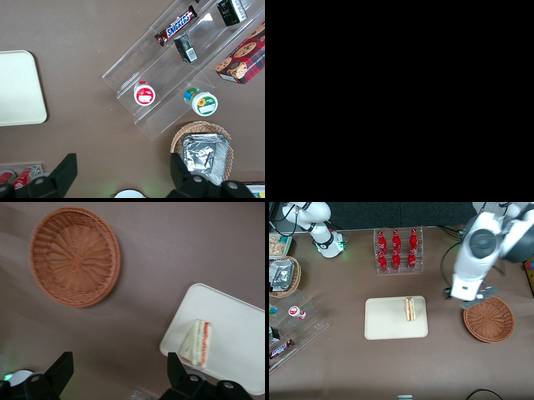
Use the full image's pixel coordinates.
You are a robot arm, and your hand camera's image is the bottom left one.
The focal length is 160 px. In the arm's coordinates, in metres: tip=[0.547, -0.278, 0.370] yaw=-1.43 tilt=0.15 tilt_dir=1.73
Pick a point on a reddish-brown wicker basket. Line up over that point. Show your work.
Reddish-brown wicker basket: pixel (74, 255)
Going straight down, the gripper lands at: (145, 300)
Error right in the image: about -0.227 m
Error up in the image: about 0.148 m
Image right, in the arm's axes = (cos(yaw), sin(yaw)) = (cos(-1.43), sin(-1.43)) = (0.140, -0.990)
Image up, in the arm's axes = (-sin(yaw), cos(yaw)) = (0.990, 0.140)
Move = error right * image right + error up * image up = -0.227 * (0.140, -0.990) + 0.148 * (0.990, 0.140) = (0.115, 0.245) m
Target = tip + move = (0.547, -0.278) + (0.115, 0.245) = (0.662, -0.033) m
Length of the move = sqrt(0.115^2 + 0.245^2) = 0.271 m
Lined up before the move (within 0.02 m)? 0.271 >= 0.02, so no
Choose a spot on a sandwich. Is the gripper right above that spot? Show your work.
Sandwich: pixel (198, 342)
Going straight down, the gripper lands at: (145, 300)
Error right in the image: about 0.156 m
Error up in the image: about -0.113 m
Image right, in the arm's axes = (cos(yaw), sin(yaw)) = (cos(-1.43), sin(-1.43)) = (0.140, -0.990)
Image up, in the arm's axes = (-sin(yaw), cos(yaw)) = (0.990, 0.140)
Move = error right * image right + error up * image up = 0.156 * (0.140, -0.990) + (-0.113) * (0.990, 0.140) = (-0.090, -0.170) m
Target = tip + move = (0.547, -0.278) + (-0.090, -0.170) = (0.457, -0.448) m
Length of the move = sqrt((-0.090)^2 + (-0.170)^2) = 0.192 m
Lined up (within 0.02 m)? 0.192 >= 0.02, so no
